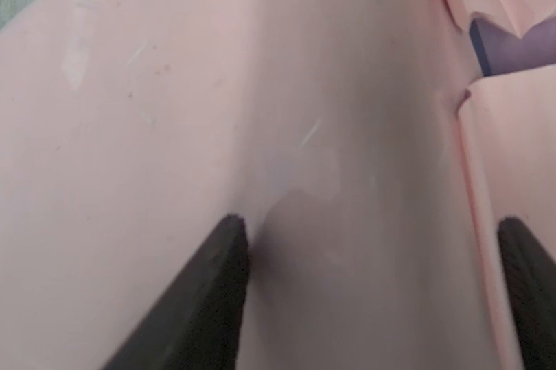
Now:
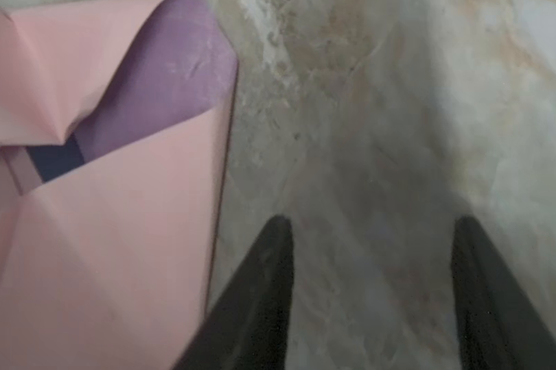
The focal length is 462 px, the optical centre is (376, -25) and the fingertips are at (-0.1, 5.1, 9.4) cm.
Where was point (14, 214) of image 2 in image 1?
[475, 93]
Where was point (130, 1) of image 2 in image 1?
out of view
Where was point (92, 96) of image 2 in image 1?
out of view
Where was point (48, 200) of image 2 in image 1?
[490, 90]
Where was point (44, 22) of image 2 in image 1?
out of view
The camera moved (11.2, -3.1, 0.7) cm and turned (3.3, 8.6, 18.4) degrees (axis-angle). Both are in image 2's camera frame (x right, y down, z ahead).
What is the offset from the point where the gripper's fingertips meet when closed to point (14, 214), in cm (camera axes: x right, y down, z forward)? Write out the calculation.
In image 1: (475, 93)
Lens distortion: small
Without the rotation = (475, 93) rotated by (-3.3, -8.6, -18.4) degrees = (442, 92)
Disparity in x = 442 - 14 = 428 px
Pixels from centre = 442 - 376 = 66 px
Depth = (focal length * move right - pixels from centre * move ahead) / disparity = (462 * 11.2 - 66 * 0.7) / 428 = (5174.4 - 46.2) / 428 = 5128.2 / 428 = 12.0 cm
Right of the camera ~ -9.4 cm
Down from the camera ~ 5.8 cm
Offset = (right, down, depth) - fingertips = (-9.4, 5.8, 12.0) - (-0.1, 5.1, 9.4) = (-9.3, 0.7, 2.6) cm
Between the fingers? no
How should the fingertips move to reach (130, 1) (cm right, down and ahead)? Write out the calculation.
In image 1: out of view, so can't triangulate
Depth by eye ~ 13.4 cm
Right of the camera = (x - centre x) * depth / focal length = (130 - 376) * 13.4 / 462 = -7.1 cm
Down from the camera = (y - centre y) * depth / focal length = (1 - (-25)) * 13.4 / 462 = 0.8 cm
Offset = (right, down, depth) - fingertips = (-7.1, 0.8, 13.4) - (-0.1, 5.1, 9.4) = (-7.0, -4.3, 4.0) cm
Between the fingers? no
